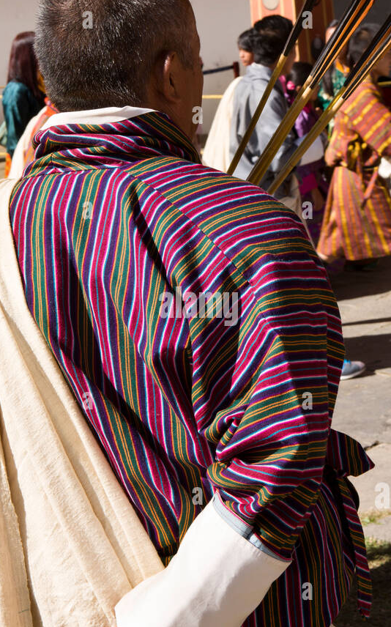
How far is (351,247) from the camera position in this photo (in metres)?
5.77

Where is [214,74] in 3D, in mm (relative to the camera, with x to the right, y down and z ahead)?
(234, -2996, 13191)

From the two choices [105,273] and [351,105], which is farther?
[351,105]

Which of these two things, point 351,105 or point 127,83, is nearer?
point 127,83

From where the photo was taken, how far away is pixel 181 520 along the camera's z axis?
1.38 meters

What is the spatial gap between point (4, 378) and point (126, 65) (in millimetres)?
447

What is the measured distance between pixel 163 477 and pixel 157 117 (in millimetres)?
477

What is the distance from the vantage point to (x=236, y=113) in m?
5.38

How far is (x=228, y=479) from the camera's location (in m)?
1.25

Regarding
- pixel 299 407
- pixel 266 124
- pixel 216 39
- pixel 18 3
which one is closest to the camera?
pixel 299 407

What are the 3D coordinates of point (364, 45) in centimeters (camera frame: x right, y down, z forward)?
(87, -138, 544)

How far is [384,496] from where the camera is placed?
3.86 meters

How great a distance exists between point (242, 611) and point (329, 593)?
10.5 inches

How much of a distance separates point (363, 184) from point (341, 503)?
14.1ft

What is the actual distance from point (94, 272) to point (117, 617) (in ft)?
1.46

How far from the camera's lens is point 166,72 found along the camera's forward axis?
142 centimetres

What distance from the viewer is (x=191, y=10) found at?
1494 millimetres

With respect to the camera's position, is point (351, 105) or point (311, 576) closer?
point (311, 576)

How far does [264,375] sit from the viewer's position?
123cm

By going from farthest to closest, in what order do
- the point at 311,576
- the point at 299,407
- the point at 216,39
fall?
the point at 216,39
the point at 311,576
the point at 299,407

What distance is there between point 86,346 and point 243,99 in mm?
4091

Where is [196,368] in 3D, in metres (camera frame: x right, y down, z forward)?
(0.00, 0.07, 1.28)

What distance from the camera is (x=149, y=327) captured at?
130cm
